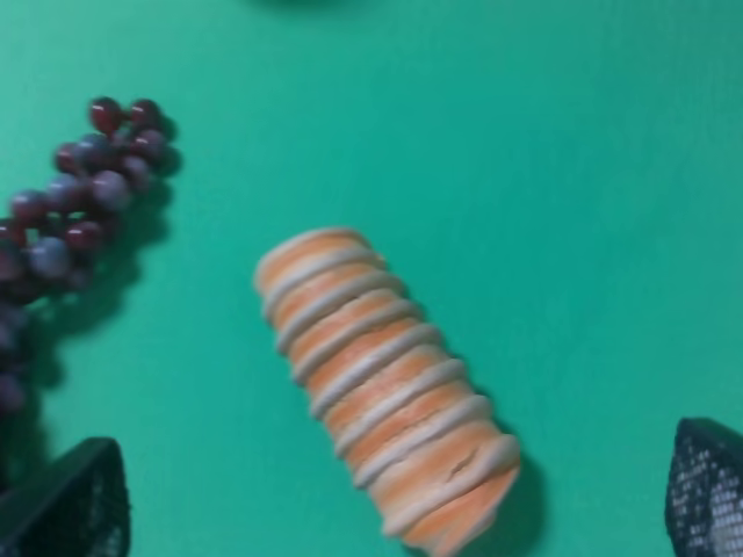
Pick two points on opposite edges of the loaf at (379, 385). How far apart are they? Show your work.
True size ~ 14.4 cm
Edge pixels: (281, 246), (482, 530)
Size in the image = sqrt((482 - 281)**2 + (530 - 246)**2) = 348 px
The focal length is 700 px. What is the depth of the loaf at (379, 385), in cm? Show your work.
Depth = focal length * true size / size in the image = 700 * 14.4 / 348 = 29.0 cm
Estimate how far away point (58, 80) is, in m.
0.43
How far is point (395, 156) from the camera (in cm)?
36.0
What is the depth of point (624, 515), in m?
0.28
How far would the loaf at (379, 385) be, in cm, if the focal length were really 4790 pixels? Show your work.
Depth = focal length * true size / size in the image = 4790 * 14.4 / 348 = 198.2 cm
